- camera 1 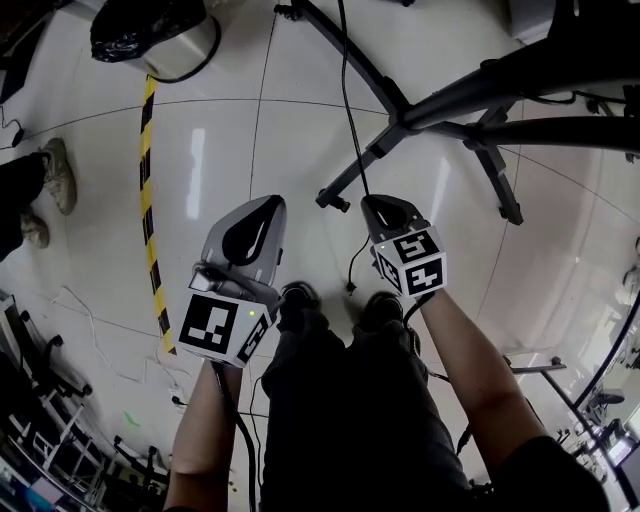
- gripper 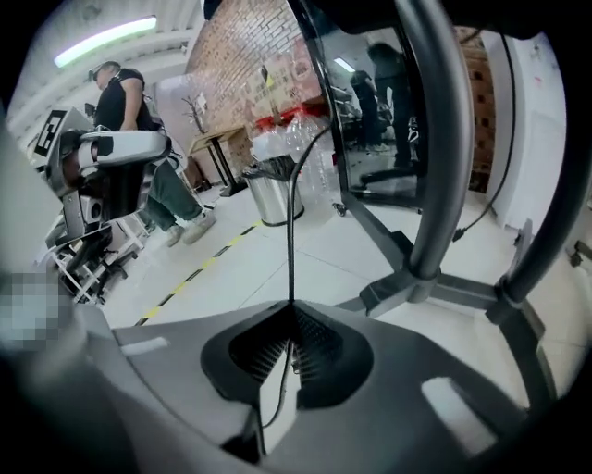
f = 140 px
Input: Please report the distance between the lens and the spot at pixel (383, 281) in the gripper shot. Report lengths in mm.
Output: The spot at pixel (383, 281) in the gripper shot is at a depth of 184 mm.
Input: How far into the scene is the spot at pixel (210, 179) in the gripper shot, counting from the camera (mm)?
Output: The image puts the spot at pixel (210, 179) in the gripper shot at a depth of 2873 mm.
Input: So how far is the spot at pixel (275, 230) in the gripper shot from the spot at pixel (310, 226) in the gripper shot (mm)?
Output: Between the spot at pixel (275, 230) in the gripper shot and the spot at pixel (310, 226) in the gripper shot, the distance is 161 mm.
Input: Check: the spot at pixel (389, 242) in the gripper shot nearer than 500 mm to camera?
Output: yes
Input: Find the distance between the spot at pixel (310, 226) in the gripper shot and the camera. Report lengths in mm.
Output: The depth of the spot at pixel (310, 226) in the gripper shot is 579 mm.
